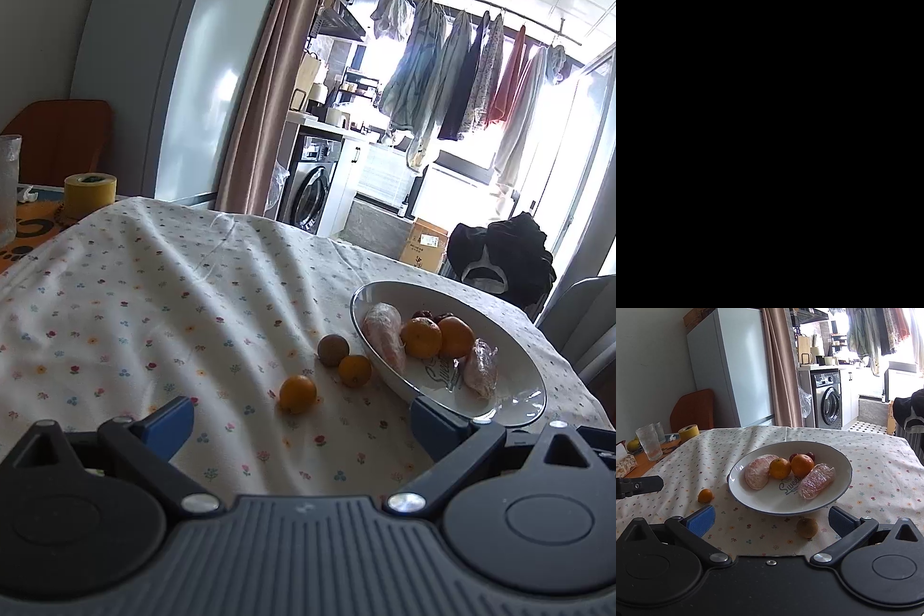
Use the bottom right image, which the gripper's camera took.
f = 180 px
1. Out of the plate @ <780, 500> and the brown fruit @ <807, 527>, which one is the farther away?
plate
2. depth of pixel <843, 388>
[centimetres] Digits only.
195.9
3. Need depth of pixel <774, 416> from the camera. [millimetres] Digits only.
1326
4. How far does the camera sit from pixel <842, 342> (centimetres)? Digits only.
208.0
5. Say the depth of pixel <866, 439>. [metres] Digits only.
0.425
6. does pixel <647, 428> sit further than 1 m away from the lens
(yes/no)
no
